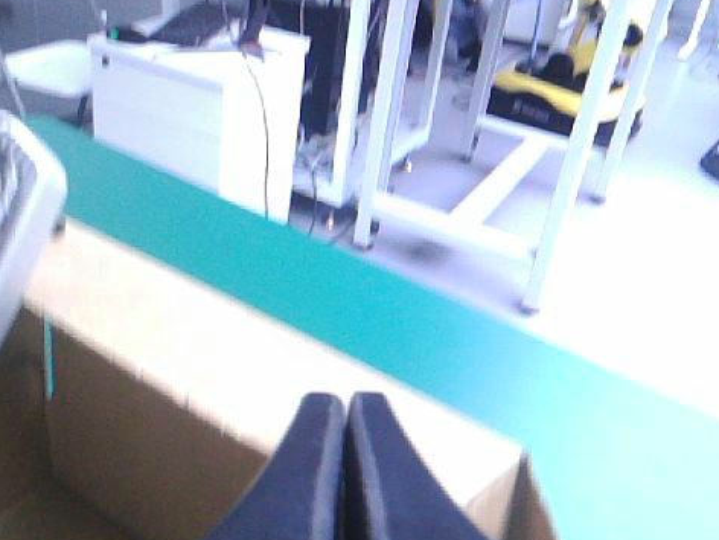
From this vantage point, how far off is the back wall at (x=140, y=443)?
Roughly 400 mm.
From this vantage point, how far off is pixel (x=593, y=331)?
Roughly 1994 mm.
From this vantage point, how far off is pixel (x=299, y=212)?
Roughly 2325 mm.
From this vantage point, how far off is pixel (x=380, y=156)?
Roughly 2124 mm.
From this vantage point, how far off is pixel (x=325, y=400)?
Roughly 115 mm.
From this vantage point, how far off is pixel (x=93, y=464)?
Roughly 441 mm.
